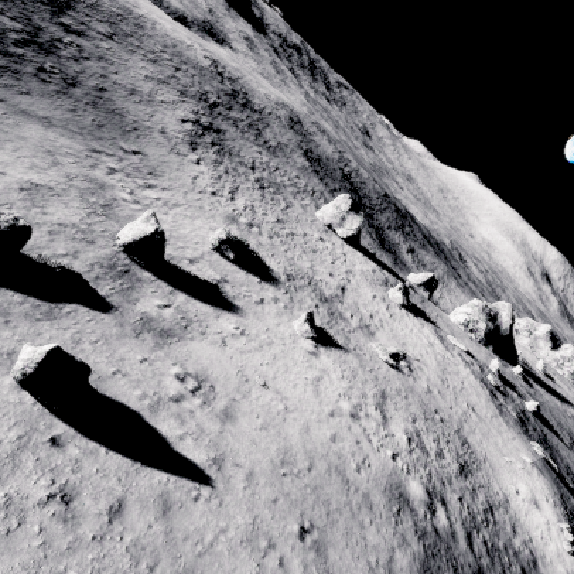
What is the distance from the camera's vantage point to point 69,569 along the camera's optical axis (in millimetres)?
8041

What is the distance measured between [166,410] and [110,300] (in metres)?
5.71

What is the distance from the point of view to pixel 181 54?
63870 millimetres

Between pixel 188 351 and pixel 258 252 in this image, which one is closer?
pixel 188 351

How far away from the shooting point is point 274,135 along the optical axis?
72.8 metres

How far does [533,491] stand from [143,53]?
57.3m

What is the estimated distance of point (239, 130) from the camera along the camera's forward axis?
2382 inches

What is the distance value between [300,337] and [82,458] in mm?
16265

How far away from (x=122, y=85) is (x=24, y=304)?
119 feet

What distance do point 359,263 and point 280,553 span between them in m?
41.6

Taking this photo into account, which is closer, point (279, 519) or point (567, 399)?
point (279, 519)

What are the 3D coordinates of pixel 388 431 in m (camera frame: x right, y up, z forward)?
(4.75, -6.70, 21.23)

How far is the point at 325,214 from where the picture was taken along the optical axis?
5550cm

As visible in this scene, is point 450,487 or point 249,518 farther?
point 450,487

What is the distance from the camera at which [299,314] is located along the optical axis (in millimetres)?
28549

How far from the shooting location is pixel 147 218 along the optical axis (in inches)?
840

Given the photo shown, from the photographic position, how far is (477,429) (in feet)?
97.2

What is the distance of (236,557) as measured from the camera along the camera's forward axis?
1026 cm

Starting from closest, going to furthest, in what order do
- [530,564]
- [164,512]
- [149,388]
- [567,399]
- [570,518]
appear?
[164,512], [149,388], [530,564], [570,518], [567,399]

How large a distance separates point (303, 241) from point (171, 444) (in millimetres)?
34283

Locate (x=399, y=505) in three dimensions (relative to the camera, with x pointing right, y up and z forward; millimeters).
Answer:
(4078, -7812, 16504)

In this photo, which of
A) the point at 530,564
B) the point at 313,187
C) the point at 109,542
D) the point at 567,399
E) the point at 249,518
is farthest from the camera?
the point at 567,399

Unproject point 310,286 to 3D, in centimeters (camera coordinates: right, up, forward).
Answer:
(185, 13, 3452)
